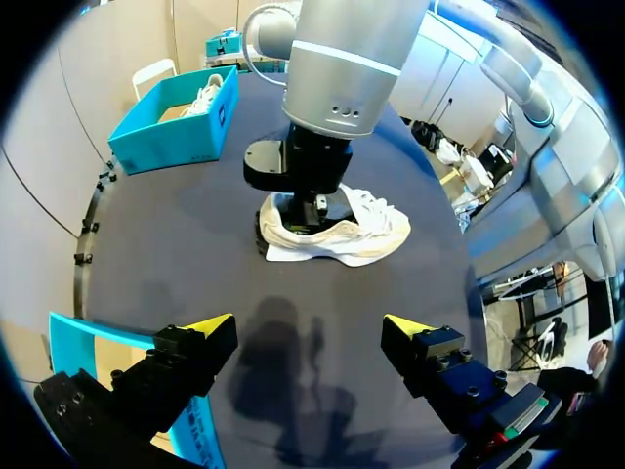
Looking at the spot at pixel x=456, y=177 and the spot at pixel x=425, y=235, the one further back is the spot at pixel x=456, y=177.
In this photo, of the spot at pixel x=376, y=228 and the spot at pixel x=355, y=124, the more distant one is the spot at pixel x=376, y=228.
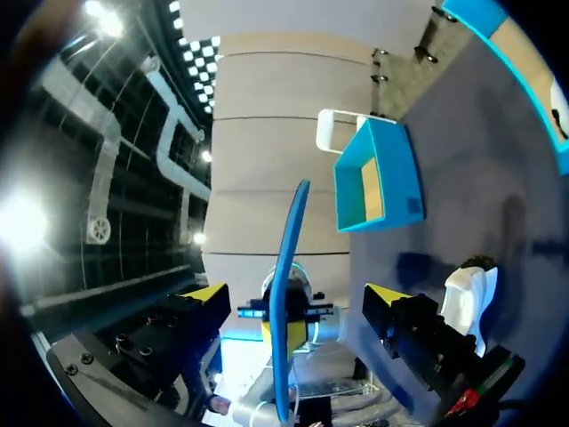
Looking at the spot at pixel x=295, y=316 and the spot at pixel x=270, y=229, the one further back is the spot at pixel x=270, y=229.
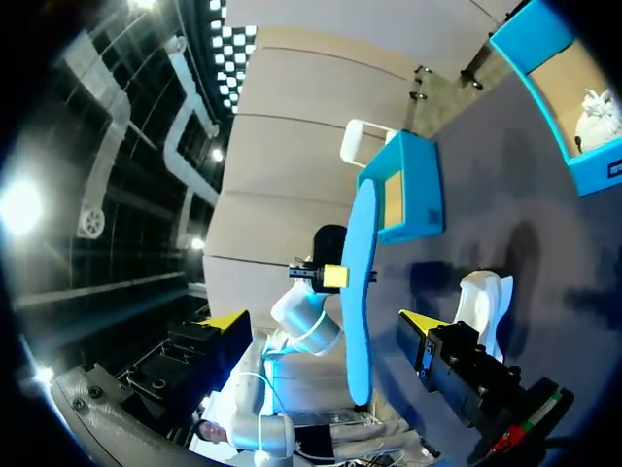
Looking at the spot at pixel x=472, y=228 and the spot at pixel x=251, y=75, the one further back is the spot at pixel x=251, y=75.
